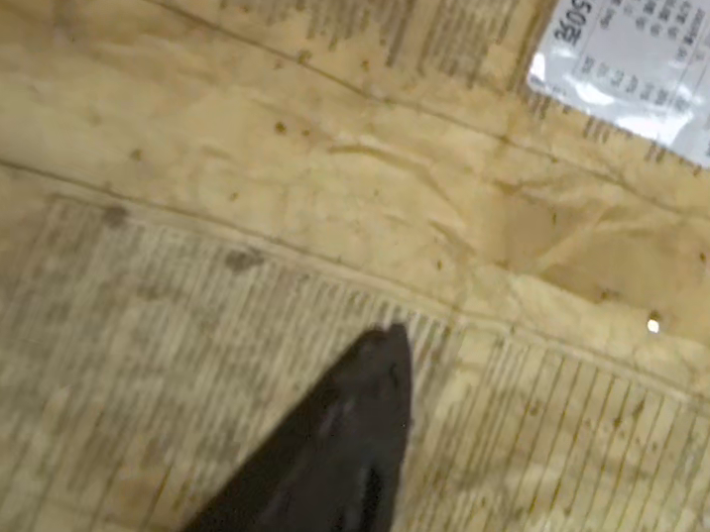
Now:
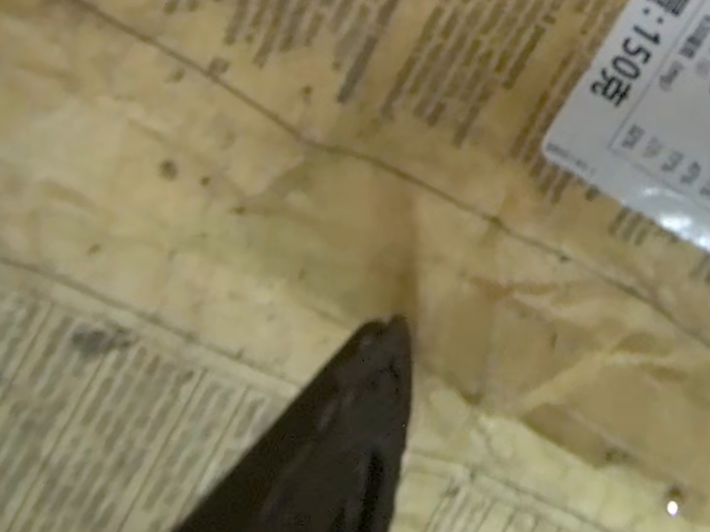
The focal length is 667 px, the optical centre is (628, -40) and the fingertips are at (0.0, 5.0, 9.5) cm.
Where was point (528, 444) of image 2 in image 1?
[548, 298]
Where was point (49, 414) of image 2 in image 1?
[216, 315]
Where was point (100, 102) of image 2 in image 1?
[231, 89]
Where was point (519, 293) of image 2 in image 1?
[526, 188]
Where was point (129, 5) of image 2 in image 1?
[242, 22]
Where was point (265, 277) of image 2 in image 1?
[351, 199]
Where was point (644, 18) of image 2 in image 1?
out of view
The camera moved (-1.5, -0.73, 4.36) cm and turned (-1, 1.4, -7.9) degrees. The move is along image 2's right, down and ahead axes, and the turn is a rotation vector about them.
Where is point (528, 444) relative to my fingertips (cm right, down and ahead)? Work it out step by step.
In image 1: (548, 298)
Lens distortion: small
Without the rotation = (548, 298) rotated by (1, -1.4, 7.9) degrees = (487, 270)
Parallax in y = 270 − 444 = -174 px
Pixels from centre = 270 − (-40) = 310 px
Depth = (focal length × move down − pixels from centre × move ahead) / parallax = (667 × (-0.73) − 310 × 4.36) / (-174) = (-486.91 − 1351.6) / (-174) = -1838.51 / (-174) = 10.6 cm
Right of the camera ≈ -1.6 cm
Down from the camera ≈ 7.2 cm
From the fingertips = (right, down, depth) − fingertips = (-1.6, 7.2, 10.6) − (0.0, 5.0, 9.5) = (-1.6, 2.2, 1.1) cm
Would the fingertips close on that exact spot? no
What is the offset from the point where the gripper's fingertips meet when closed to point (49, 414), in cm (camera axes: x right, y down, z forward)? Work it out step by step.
In image 1: (216, 315)
Lens distortion: small
Without the rotation = (216, 315) rotated by (1, -1.4, 7.9) degrees = (152, 245)
Parallax in y = 245 − 414 = -169 px
Pixels from centre = 245 − (-40) = 285 px
Depth = (focal length × move down − pixels from centre × move ahead) / parallax = (667 × (-0.73) − 285 × 4.36) / (-169) = (-486.91 − 1242.6) / (-169) = -1729.51 / (-169) = 10.2 cm
Right of the camera ≈ -8.9 cm
Down from the camera ≈ 6.5 cm
From the fingertips = (right, down, depth) − fingertips = (-8.9, 6.5, 10.2) − (0.0, 5.0, 9.5) = (-8.9, 1.5, 0.7) cm
Would the fingertips close on that exact spot? no
